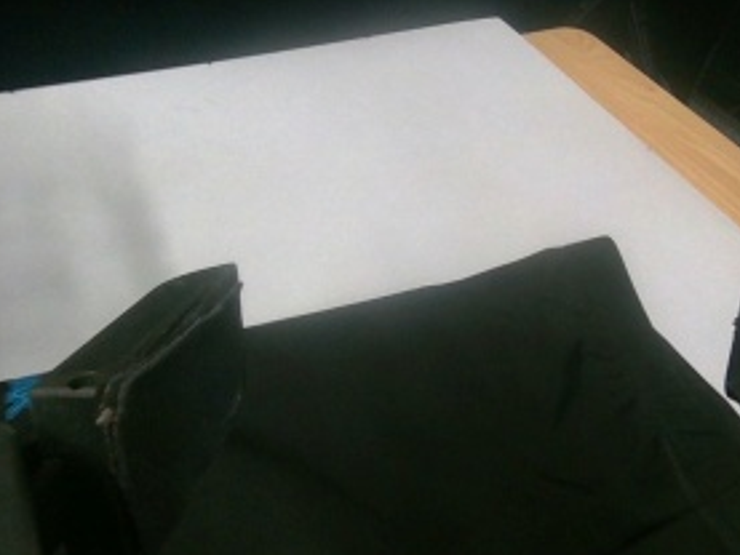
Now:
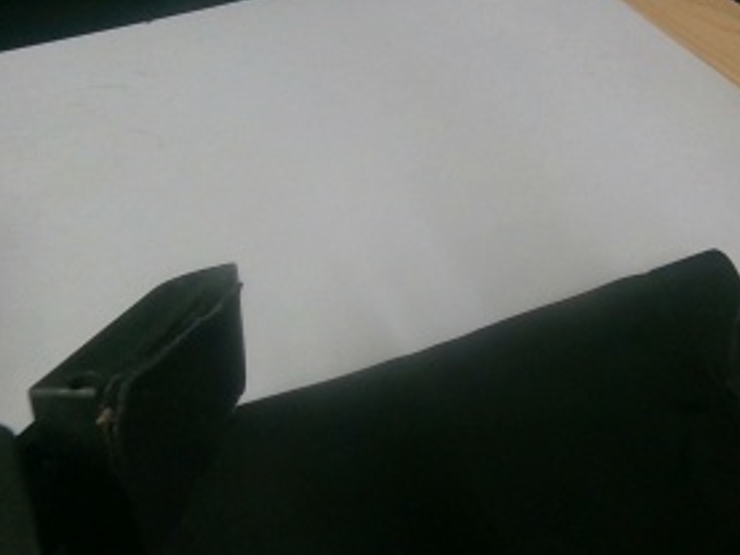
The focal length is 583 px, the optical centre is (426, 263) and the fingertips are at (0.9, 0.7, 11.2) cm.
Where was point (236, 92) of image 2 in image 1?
[280, 119]
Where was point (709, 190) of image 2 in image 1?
[606, 204]
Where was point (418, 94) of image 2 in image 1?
[407, 129]
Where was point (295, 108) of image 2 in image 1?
[321, 133]
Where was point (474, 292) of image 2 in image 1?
[424, 264]
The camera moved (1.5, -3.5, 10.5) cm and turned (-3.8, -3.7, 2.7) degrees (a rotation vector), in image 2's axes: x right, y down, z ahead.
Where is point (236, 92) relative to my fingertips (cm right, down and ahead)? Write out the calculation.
In image 1: (280, 119)
Lens distortion: small
Without the rotation = (280, 119) rotated by (3.8, 3.7, -2.7) degrees = (310, 86)
Disparity in x = 310 − 236 = 74 px
Pixels from centre = 310 − 426 = -116 px
Depth = (focal length × move right − pixels from centre × move ahead) ÷ disparity = (583 × 1.5 − (-116) × 10.5) ÷ 74 = (874.5 − (-1218)) ÷ 74 = 2092.5 ÷ 74 = 28.3 cm
Right of the camera = (x − centre x) × depth ÷ focal length = (236 − 426) × 28.3 ÷ 583 = -9.2 cm
Down from the camera = (y − centre y) × depth ÷ focal length = (92 − 263) × 28.3 ÷ 583 = -8.3 cm
Offset = (right, down, depth) − fingertips = (-9.2, -8.3, 28.3) − (0.9, 0.7, 11.2) = (-10.1, -9.0, 17.1) cm
Is that point where the fingertips would close? no
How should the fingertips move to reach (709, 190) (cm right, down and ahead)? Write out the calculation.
In image 1: (606, 204)
Lens distortion: small
Without the rotation = (606, 204) rotated by (3.8, 3.7, -2.7) degrees = (646, 153)
Disparity in x = 646 − 709 = -63 px
Pixels from centre = 646 − 426 = 220 px
Depth = (focal length × move right − pixels from centre × move ahead) ÷ disparity = (583 × 1.5 − 220 × 10.5) ÷ (-63) = (874.5 − 2310) ÷ (-63) = -1435.5 ÷ (-63) = 22.8 cm
Right of the camera = (x − centre x) × depth ÷ focal length = (709 − 426) × 22.8 ÷ 583 = 11.1 cm
Down from the camera = (y − centre y) × depth ÷ focal length = (190 − 263) × 22.8 ÷ 583 = -2.9 cm
Offset = (right, down, depth) − fingertips = (11.1, -2.9, 22.8) − (0.9, 0.7, 11.2) = (10.2, -3.6, 11.6) cm
Is that point where the fingertips would close? no
